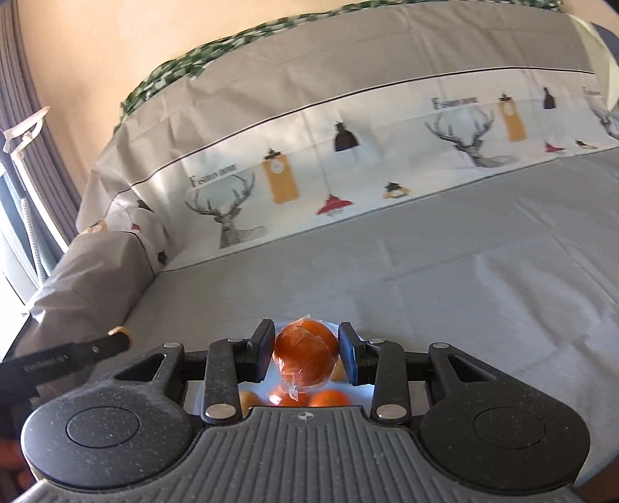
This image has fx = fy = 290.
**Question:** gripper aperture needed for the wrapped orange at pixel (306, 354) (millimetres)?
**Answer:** The wrapped orange at pixel (306, 354) has a width of 31 millimetres.

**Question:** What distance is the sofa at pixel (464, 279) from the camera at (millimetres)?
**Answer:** The estimated depth of the sofa at pixel (464, 279) from the camera is 331 millimetres.

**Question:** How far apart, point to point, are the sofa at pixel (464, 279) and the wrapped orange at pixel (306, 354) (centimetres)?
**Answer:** The distance of the sofa at pixel (464, 279) from the wrapped orange at pixel (306, 354) is about 28.9 centimetres.

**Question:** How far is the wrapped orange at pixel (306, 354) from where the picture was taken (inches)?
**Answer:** The depth of the wrapped orange at pixel (306, 354) is 4.9 inches.

